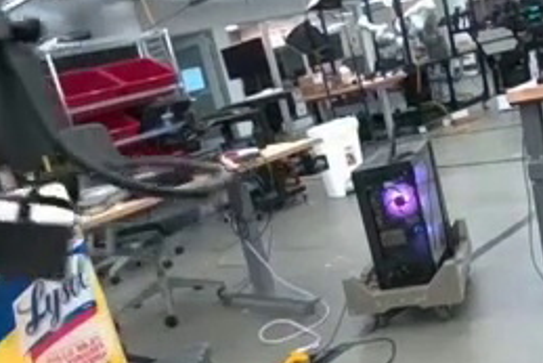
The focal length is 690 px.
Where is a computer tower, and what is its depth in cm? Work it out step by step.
Position in the image: (399, 191)
Edge pixels: (391, 160), (420, 285)
Apparent size = sqrt((420 - 391)^2 + (285 - 160)^2) = 128 px
True size ≈ 48.6 cm
Depth = focal length * true size / apparent size = 690 * 48.6 / 128 = 262.0 cm
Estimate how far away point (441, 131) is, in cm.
490.8
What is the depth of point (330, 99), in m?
4.700
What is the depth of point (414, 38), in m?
4.858
